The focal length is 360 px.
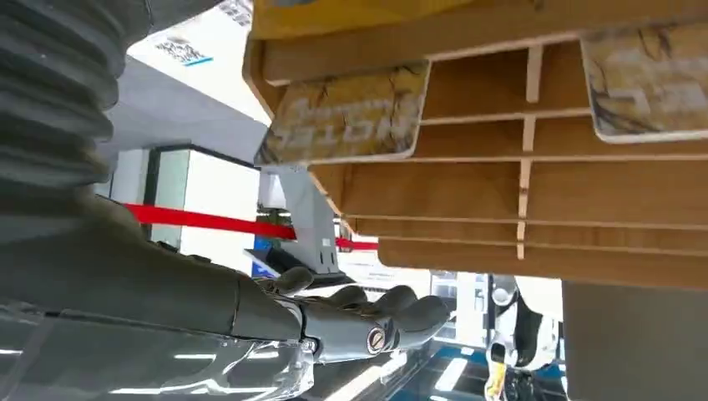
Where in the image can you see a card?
(346, 117)

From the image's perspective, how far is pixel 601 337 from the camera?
0.256 m
